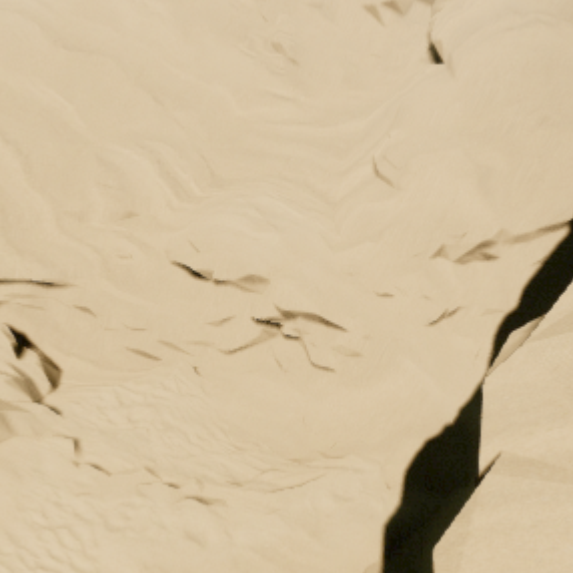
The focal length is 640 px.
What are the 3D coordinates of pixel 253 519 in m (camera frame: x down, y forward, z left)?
(4.50, 12.30, 0.57)

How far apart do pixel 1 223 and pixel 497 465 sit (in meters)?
14.3

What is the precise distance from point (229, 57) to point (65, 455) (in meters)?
10.4

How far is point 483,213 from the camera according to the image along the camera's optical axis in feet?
43.1

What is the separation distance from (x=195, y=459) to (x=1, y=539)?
3.87m

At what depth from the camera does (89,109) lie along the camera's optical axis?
16.5m

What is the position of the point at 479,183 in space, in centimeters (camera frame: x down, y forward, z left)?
(-215, 1312, -408)

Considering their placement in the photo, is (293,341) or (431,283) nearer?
(431,283)

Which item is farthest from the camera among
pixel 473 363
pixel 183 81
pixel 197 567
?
pixel 183 81

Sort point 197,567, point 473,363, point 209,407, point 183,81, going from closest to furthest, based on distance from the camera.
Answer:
point 197,567, point 473,363, point 209,407, point 183,81

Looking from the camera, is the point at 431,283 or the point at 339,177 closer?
the point at 431,283

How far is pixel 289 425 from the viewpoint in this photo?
14950 millimetres

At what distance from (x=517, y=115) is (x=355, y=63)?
5.56 m

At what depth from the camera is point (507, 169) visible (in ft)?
42.5

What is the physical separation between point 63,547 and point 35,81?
34.1 ft

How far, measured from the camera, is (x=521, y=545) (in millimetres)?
2937

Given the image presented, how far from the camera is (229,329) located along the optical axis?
15546 mm

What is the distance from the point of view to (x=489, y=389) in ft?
14.5

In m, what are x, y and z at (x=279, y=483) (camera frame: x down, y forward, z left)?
(4.16, 13.38, 0.08)

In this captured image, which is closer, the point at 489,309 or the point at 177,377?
the point at 489,309

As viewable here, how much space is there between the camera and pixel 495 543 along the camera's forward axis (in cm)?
305

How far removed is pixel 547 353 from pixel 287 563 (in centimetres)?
918

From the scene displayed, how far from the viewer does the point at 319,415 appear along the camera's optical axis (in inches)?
590
